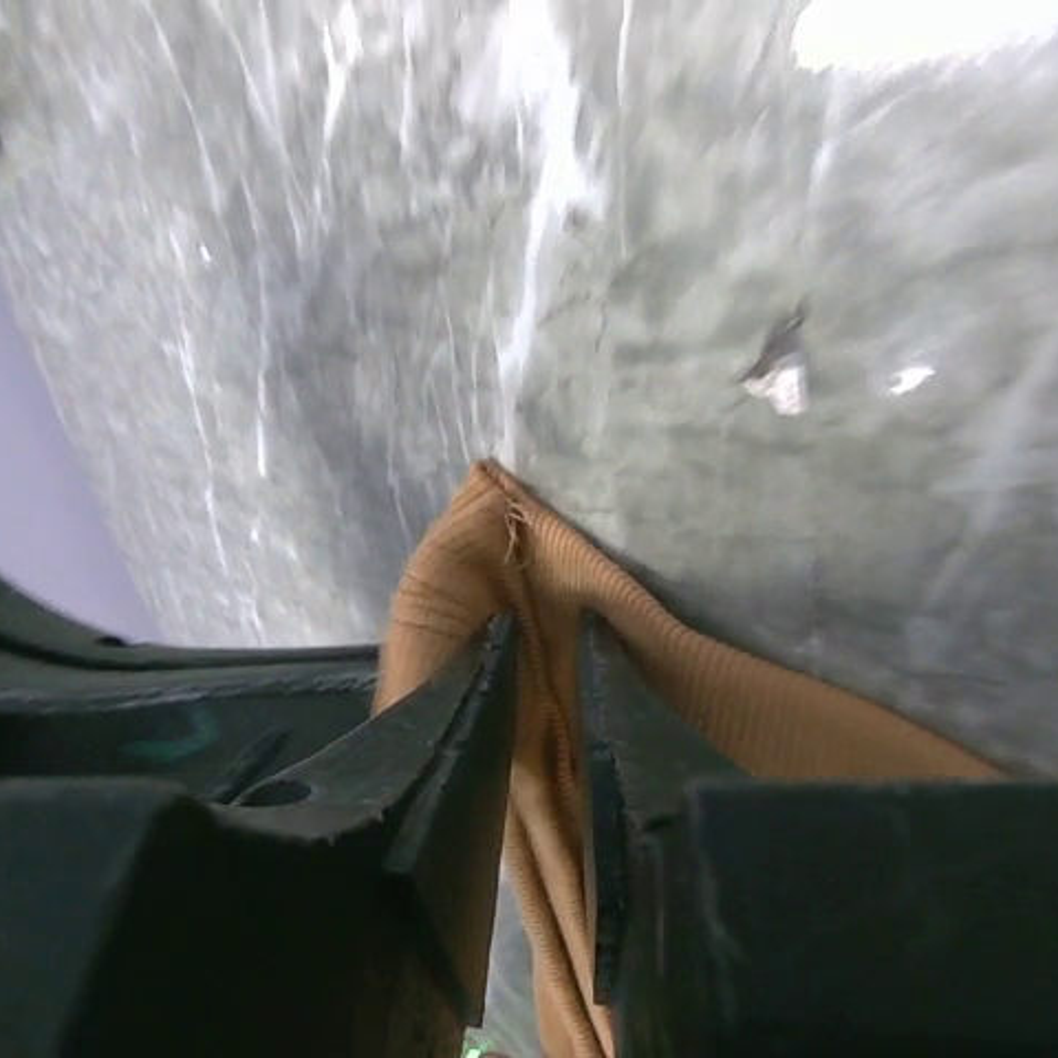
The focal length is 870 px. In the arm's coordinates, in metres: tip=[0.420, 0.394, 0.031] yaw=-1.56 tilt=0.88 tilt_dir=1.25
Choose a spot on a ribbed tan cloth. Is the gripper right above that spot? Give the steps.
Ribbed tan cloth: pixel (501, 552)
Going straight down, the gripper lands at: (558, 624)
Offset right in the picture ≈ -0.015 m
Offset up in the picture ≈ 0.008 m
Picture right, in the arm's axes = (cos(yaw), sin(yaw)) = (cos(-1.56), sin(-1.56)) = (0.011, -1.000)
Picture up, in the arm's axes = (-sin(yaw), cos(yaw)) = (1.000, 0.011)
Move = offset right × picture right + offset up × picture up = -0.015 × (0.011, -1.000) + 0.008 × (1.000, 0.011) = (0.008, 0.015) m
Target = tip + move = (0.420, 0.394) + (0.008, 0.015) = (0.428, 0.409) m
Length of the move = √(0.008² + 0.015²) = 0.017 m
Lined up (within 0.02 m)? 0.017 < 0.02, so yes
